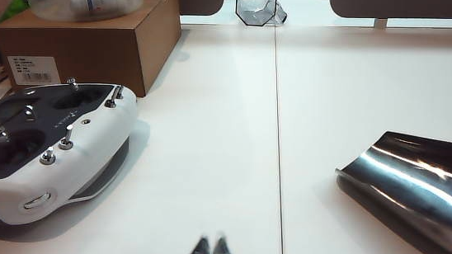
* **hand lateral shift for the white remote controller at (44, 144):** 14.3 centimetres to the left.
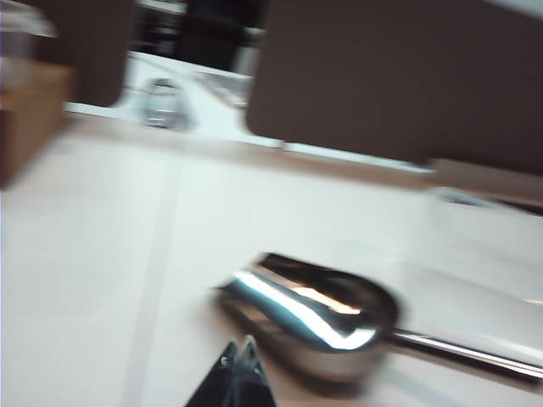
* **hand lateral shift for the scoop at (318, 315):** 4.8 centimetres to the right.
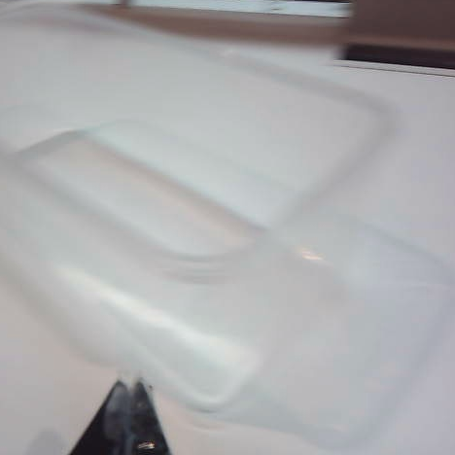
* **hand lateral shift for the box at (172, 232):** 1.3 centimetres to the right.
